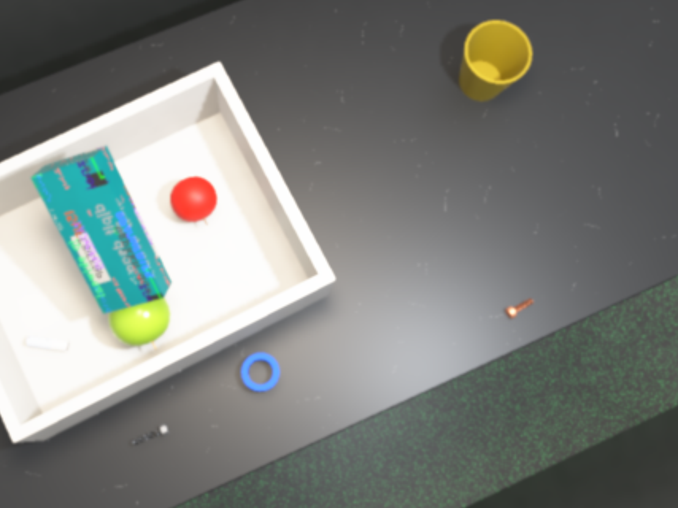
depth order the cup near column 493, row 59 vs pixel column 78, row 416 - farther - The cup near column 493, row 59
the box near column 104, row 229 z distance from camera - 87 centimetres
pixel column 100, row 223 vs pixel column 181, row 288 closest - Pixel column 100, row 223
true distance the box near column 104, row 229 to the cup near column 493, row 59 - 58 centimetres
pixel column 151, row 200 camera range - 105 centimetres
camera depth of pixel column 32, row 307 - 100 centimetres
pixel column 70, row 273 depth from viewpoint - 102 centimetres
